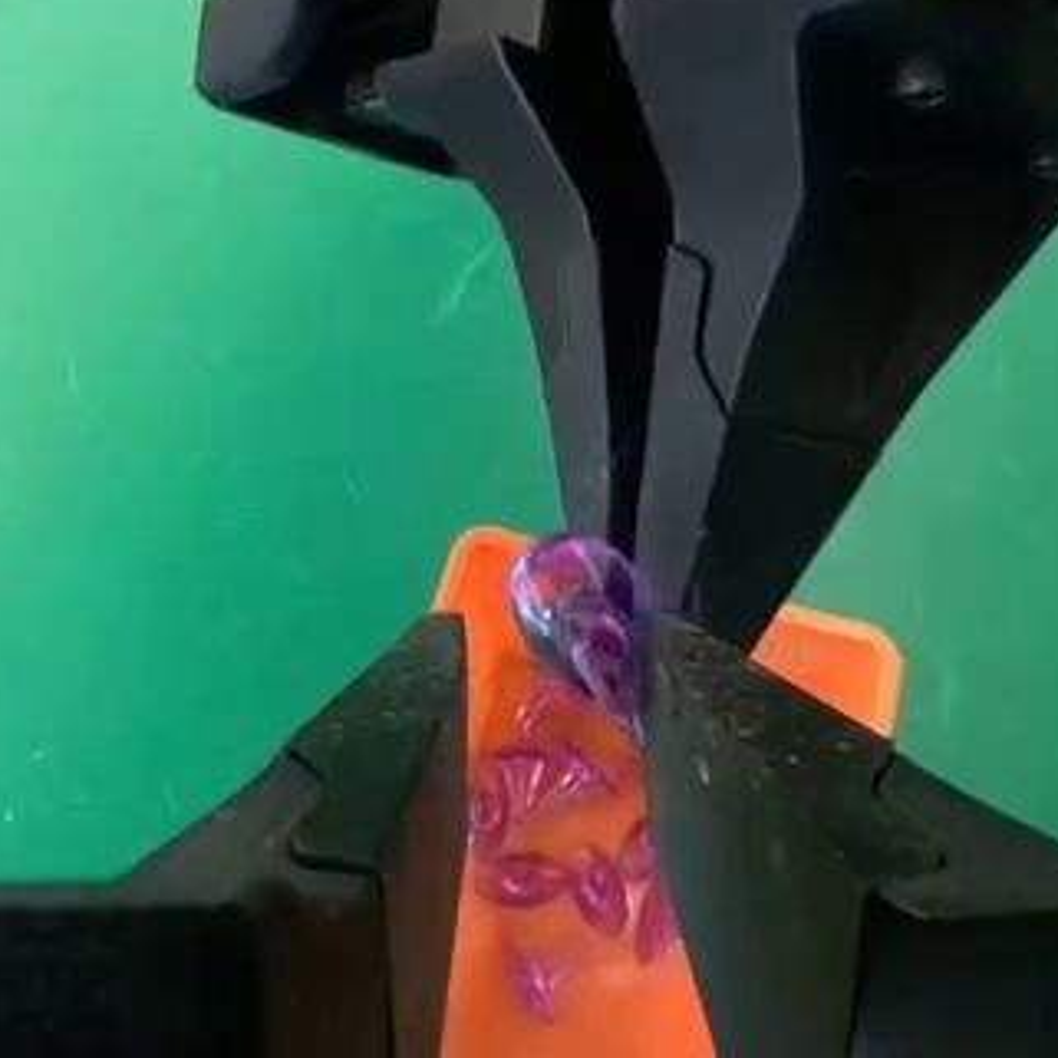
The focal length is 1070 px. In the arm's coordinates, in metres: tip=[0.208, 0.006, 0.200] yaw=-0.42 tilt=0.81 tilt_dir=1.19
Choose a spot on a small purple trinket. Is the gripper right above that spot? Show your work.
Small purple trinket: pixel (571, 604)
Spot straight below the gripper: (532, 871)
Offset right in the image ≈ 0.003 m
Offset up in the image ≈ 0.009 m
Image right, in the arm's axes = (cos(yaw), sin(yaw)) = (cos(-0.42), sin(-0.42)) = (0.913, -0.408)
Image up, in the arm's axes = (-sin(yaw), cos(yaw)) = (0.408, 0.913)
Move = offset right × image right + offset up × image up = 0.003 × (0.913, -0.408) + 0.009 × (0.408, 0.913) = (0.006, 0.007) m
Target = tip + move = (0.208, 0.006) + (0.006, 0.007) = (0.214, 0.013) m
Length of the move = √(0.006² + 0.007²) = 0.009 m
Lined up (within 0.02 m)? 0.009 < 0.02, so yes
